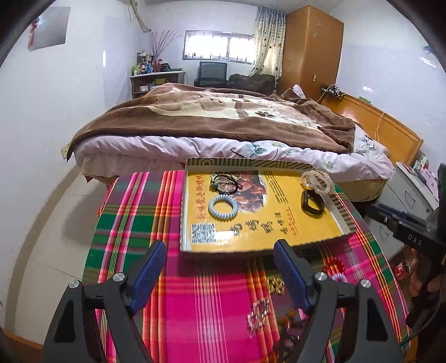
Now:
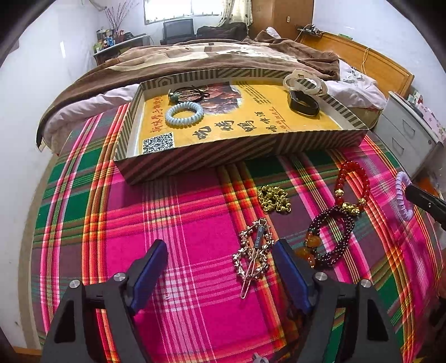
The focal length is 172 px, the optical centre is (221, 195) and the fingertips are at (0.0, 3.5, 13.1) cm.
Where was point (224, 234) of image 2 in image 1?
[243, 304]
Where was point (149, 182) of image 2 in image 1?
[198, 261]
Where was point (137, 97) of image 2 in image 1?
[185, 176]
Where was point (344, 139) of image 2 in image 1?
[334, 241]
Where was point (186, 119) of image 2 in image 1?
[225, 215]
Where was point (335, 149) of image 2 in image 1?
[326, 246]
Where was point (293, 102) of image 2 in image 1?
[304, 204]
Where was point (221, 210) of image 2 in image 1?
[243, 288]
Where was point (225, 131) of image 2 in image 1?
[251, 231]
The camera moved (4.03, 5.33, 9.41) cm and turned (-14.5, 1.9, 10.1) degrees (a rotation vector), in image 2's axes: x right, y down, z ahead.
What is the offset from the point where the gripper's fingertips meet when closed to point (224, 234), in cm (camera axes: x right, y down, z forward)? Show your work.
In image 1: (243, 304)
Lens distortion: too large to triangulate
Depth by eye ≈ 12.8 cm
Right of the camera = (x − centre x) × depth / focal length = (224 − 221) × 12.8 / 172 = 0.2 cm
Down from the camera = (y − centre y) × depth / focal length = (234 − 195) × 12.8 / 172 = 2.9 cm
From the fingertips = (right, down, depth) − fingertips = (0.2, 2.9, 12.8) − (0.0, 3.5, 13.1) = (0.2, -0.6, -0.3) cm
Between the fingers? yes
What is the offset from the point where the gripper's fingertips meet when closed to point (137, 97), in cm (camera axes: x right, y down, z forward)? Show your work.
In image 1: (185, 176)
Lens distortion: too large to triangulate
Depth by eye ≈ 21.9 cm
Right of the camera ≈ -13.4 cm
Down from the camera ≈ -15.6 cm
From the fingertips = (right, down, depth) − fingertips = (-13.4, -15.6, 21.9) − (0.0, 3.5, 13.1) = (-13.4, -19.1, 8.8) cm
Between the fingers? no
